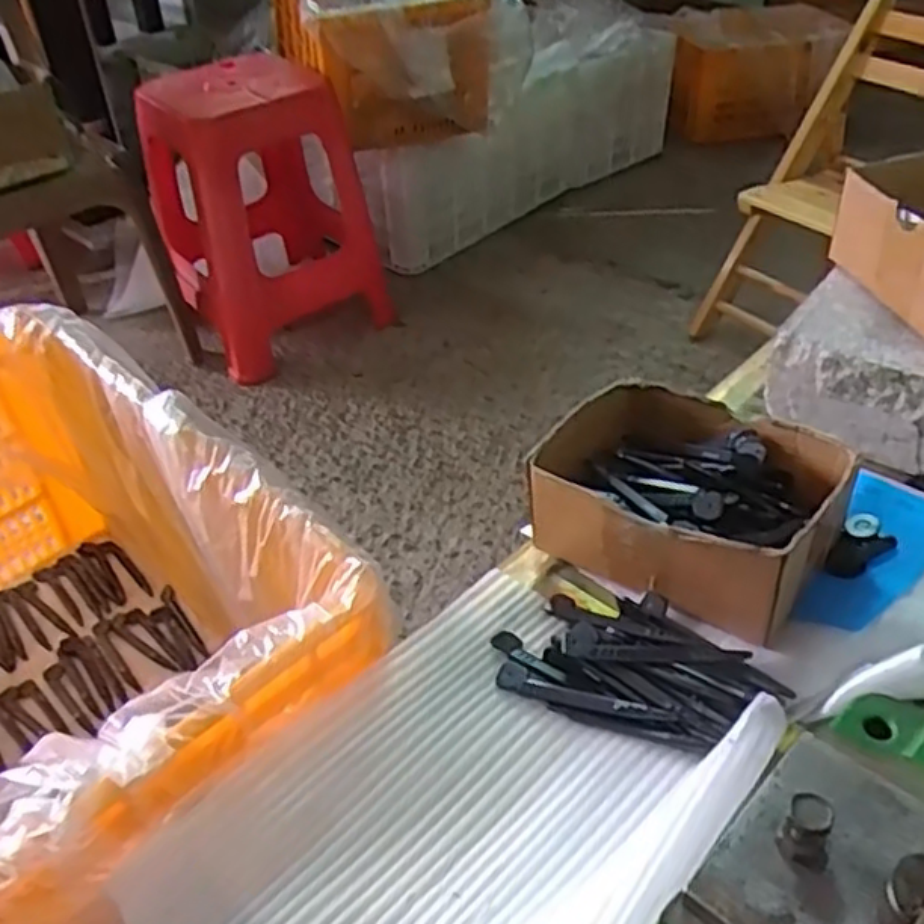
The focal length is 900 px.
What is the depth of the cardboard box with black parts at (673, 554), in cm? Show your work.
Endpoints: (547, 434), (825, 556)
True size ≈ 18.7 cm
Size in pixels = √((825 − 547)² + (556 − 434)²) = 304 px
Depth = focal length × true size ÷ size in pixels = 900 × 18.7 ÷ 304 = 55.4 cm
